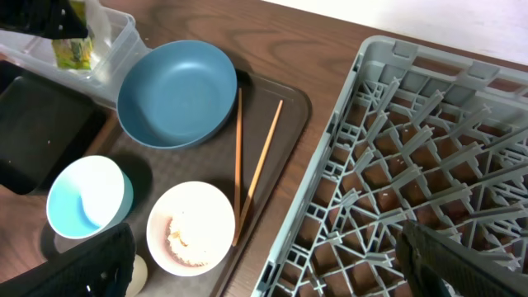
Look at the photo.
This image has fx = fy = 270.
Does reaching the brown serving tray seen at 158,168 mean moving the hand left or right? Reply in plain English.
Confirmed: left.
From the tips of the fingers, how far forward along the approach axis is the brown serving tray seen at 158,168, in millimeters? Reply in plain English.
That'd be 310 mm.
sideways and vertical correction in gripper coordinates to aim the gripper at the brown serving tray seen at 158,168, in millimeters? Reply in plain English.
Move 170 mm to the left and 142 mm down.
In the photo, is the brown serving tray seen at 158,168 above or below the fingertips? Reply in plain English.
In the photo, the brown serving tray seen at 158,168 is above the fingertips.
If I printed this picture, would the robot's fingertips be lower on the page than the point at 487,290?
No.
